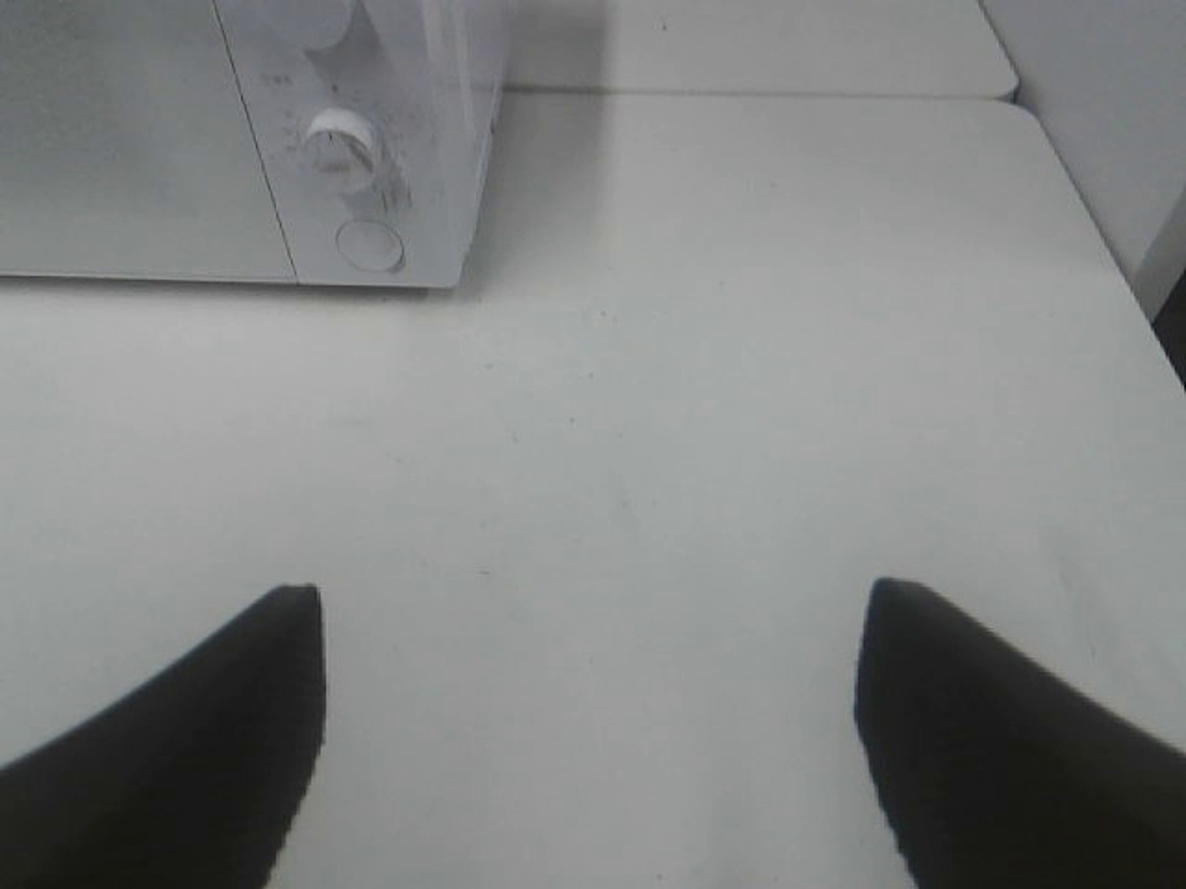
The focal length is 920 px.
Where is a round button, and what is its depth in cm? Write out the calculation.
Location: (373, 249)
Endpoints: (338, 246), (403, 246)
Size in the image = 403 - 338 = 65 px
Real size ≈ 3.6 cm
Distance from the camera = focal length × real size / size in the image = 920 × 3.6 / 65 = 51.0 cm
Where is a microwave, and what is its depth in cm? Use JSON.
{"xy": [191, 139], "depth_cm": 46.7}
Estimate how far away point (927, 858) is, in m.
0.103
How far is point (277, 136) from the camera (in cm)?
46.3
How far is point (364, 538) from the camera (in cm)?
43.9
